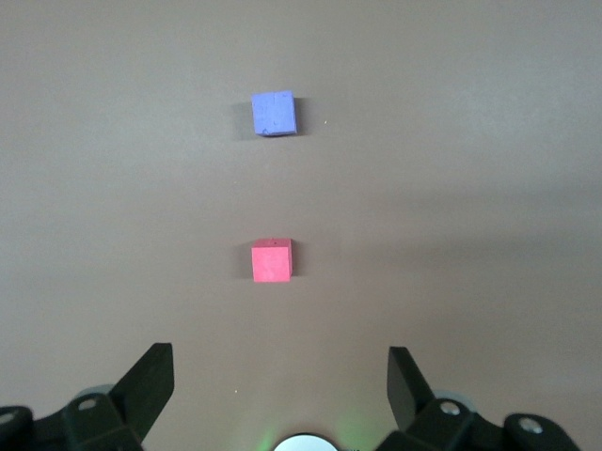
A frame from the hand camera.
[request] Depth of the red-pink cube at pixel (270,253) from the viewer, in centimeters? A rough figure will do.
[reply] approximately 59 centimeters
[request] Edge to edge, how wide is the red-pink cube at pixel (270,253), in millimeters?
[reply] approximately 63 millimeters
